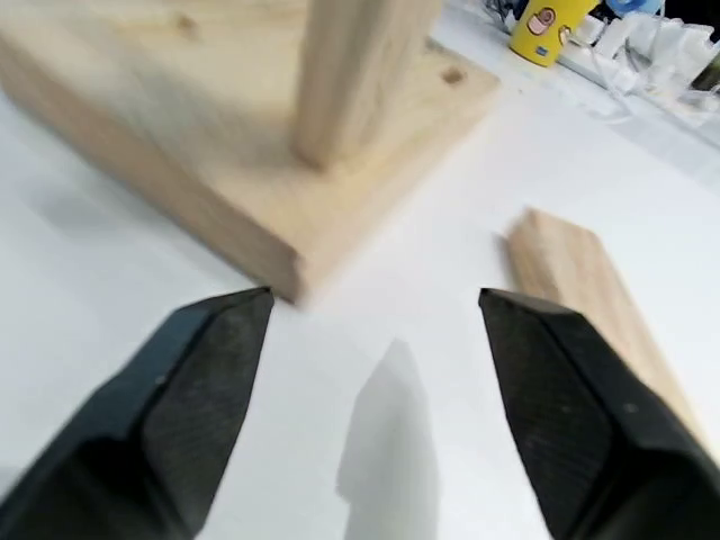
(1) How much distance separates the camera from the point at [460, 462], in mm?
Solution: Around 98 mm.
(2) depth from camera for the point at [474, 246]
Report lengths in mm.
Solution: About 165 mm from the camera.
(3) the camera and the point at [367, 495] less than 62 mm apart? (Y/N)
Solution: N
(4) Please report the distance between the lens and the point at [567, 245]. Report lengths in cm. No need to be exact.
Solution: Somewhere near 15 cm.
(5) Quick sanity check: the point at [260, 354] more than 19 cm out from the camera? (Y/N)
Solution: N
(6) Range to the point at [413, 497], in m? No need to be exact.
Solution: Roughly 0.09 m from the viewpoint.
